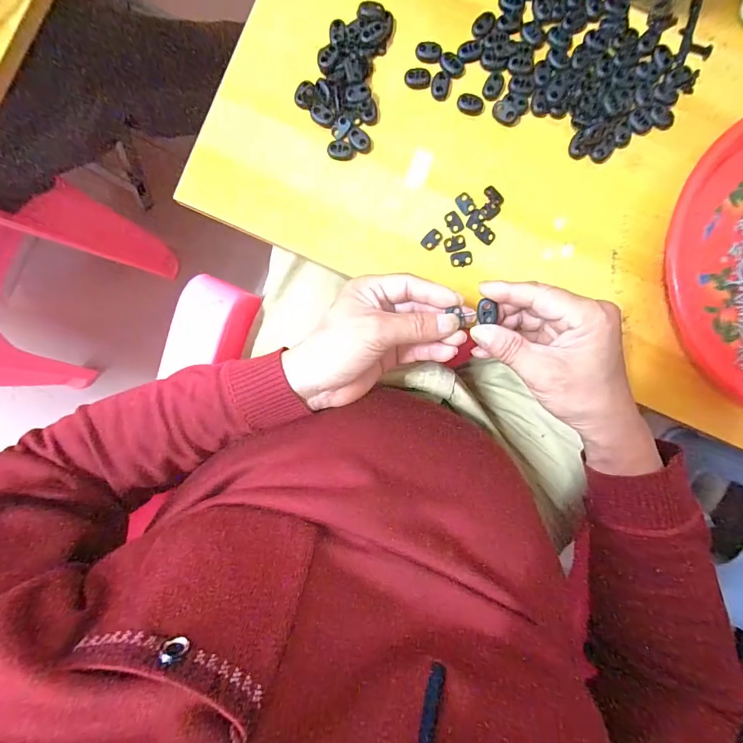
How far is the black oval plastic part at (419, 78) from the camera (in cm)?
31.4
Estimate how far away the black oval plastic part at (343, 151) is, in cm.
32.2
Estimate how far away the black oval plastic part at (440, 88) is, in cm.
31.5
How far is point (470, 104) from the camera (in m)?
0.316
